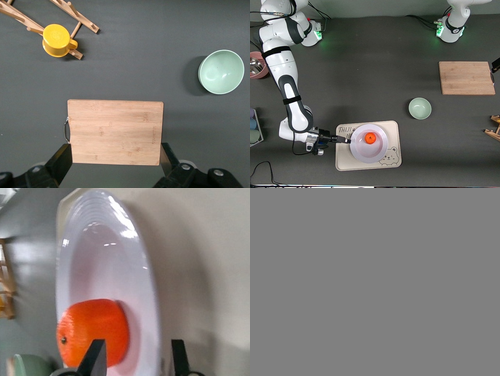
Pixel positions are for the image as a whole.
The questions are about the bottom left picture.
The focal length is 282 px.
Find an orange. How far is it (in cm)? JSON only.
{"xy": [93, 331], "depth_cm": 24.7}
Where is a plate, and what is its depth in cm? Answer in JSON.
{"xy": [105, 244], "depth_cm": 29.7}
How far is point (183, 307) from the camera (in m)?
0.21
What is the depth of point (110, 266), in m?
0.29
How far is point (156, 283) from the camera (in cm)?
23.5
